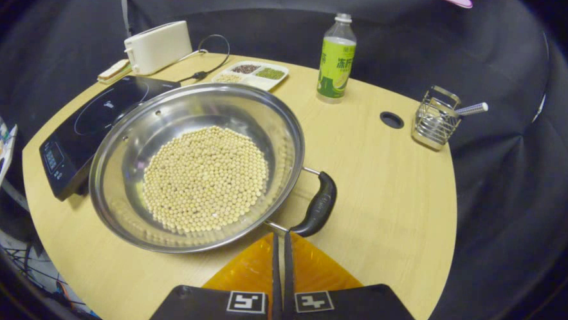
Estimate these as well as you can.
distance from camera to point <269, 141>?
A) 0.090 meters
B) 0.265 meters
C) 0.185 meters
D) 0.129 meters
B
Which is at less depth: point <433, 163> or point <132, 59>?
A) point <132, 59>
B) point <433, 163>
B
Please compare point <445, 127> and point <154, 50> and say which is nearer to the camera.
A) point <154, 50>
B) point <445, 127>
B
